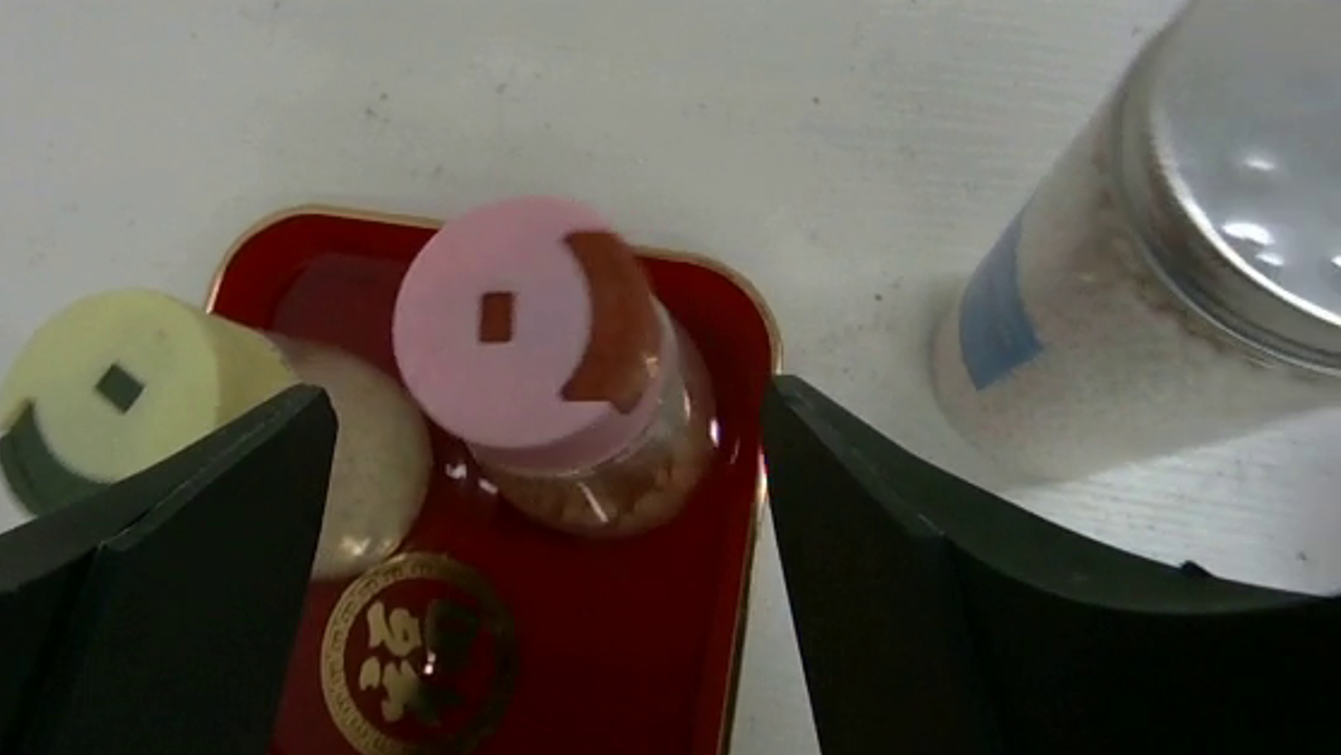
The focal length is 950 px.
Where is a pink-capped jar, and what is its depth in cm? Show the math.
Pixel: (517, 330)
Edge pixels: (473, 449), (650, 287)
Span in the image = √((650 − 473)² + (449 − 287)²) = 240 px
Actual span ≈ 4.3 cm
Distance from the camera = focal length × actual span ÷ span in the image = 950 × 4.3 ÷ 240 = 17.0 cm
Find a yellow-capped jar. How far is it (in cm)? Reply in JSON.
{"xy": [116, 393], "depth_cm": 17.5}
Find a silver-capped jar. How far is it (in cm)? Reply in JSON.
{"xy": [1176, 260], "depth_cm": 12.2}
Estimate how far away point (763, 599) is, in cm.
25.0
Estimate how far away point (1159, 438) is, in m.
0.18
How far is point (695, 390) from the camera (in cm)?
25.5
